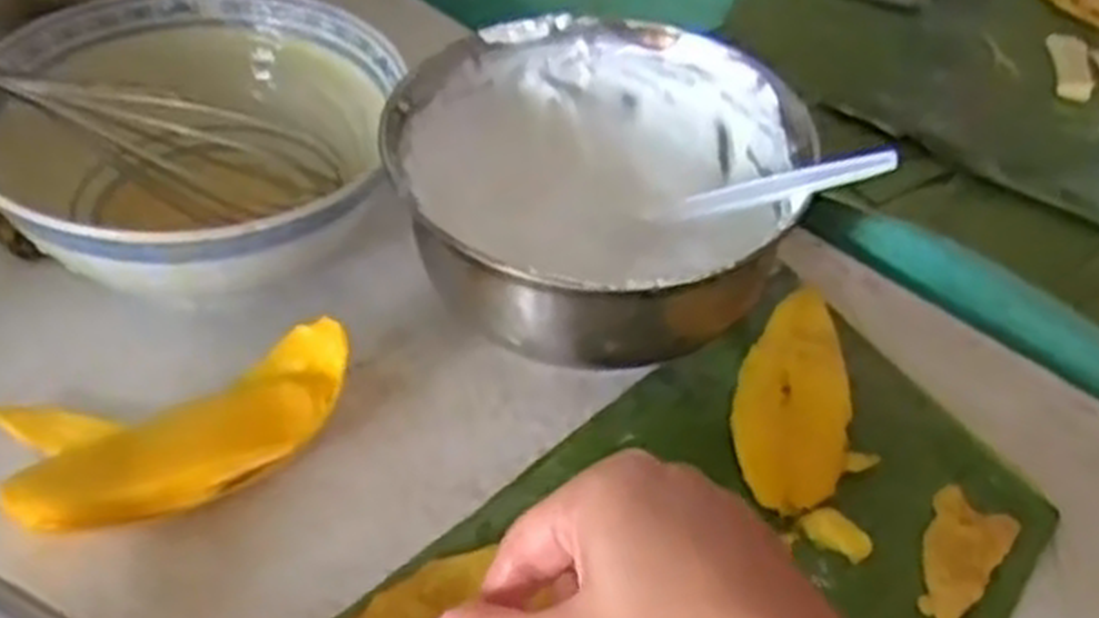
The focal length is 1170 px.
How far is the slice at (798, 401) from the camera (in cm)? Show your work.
Endpoints: (798, 288), (798, 515)
Real size ≈ 8.7 cm
Size in the image = 515 - 288 = 227 px
Distance from the camera = focal length * real size / size in the image = 1170 * 8.7 / 227 = 44.8 cm
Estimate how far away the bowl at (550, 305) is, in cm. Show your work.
Endpoints: (379, 147), (819, 147)
Real size ≈ 17.5 cm
Size in the image = 819 - 379 = 440 px
Distance from the camera = focal length * real size / size in the image = 1170 * 17.5 / 440 = 46.5 cm
